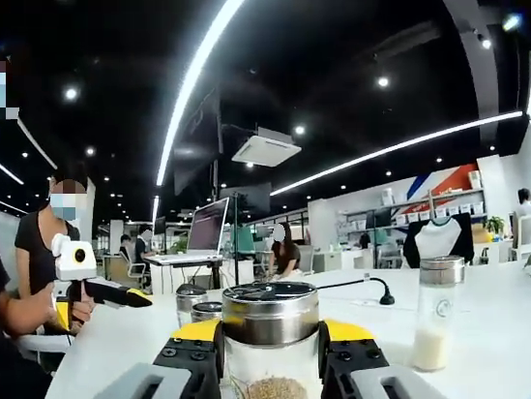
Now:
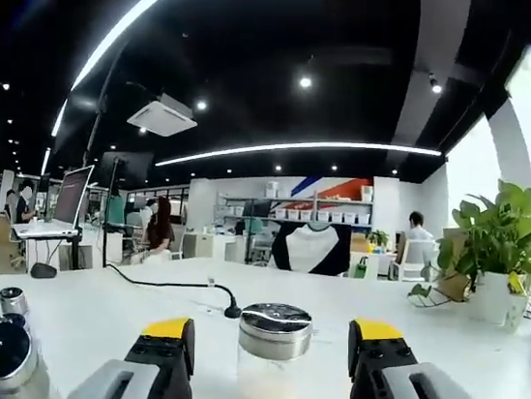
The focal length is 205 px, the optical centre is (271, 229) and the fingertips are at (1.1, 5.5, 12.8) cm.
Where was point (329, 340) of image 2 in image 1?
[467, 310]
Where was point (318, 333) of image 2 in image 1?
[455, 306]
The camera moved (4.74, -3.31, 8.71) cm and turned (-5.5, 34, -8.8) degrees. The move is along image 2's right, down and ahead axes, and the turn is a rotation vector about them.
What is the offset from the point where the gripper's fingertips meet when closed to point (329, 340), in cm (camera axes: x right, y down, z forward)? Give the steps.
Same point in image 1: (467, 310)
Lens distortion: too large to triangulate
Depth ≈ 31.1 cm
Right of the camera ≈ 10.1 cm
Down from the camera ≈ 19.3 cm
Offset = (right, down, depth) − fingertips = (10.1, 19.3, 31.1) − (1.1, 5.5, 12.8) = (9.0, 13.8, 18.3) cm
If I closed now, would that point be between the fingertips? no
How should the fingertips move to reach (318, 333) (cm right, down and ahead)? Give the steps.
Same point in image 1: (455, 306)
Lens distortion: too large to triangulate
Depth ≈ 33.7 cm
Right of the camera ≈ 8.7 cm
Down from the camera ≈ 19.1 cm
Offset = (right, down, depth) − fingertips = (8.7, 19.1, 33.7) − (1.1, 5.5, 12.8) = (7.6, 13.6, 20.9) cm
If I closed now, would that point be between the fingertips? no
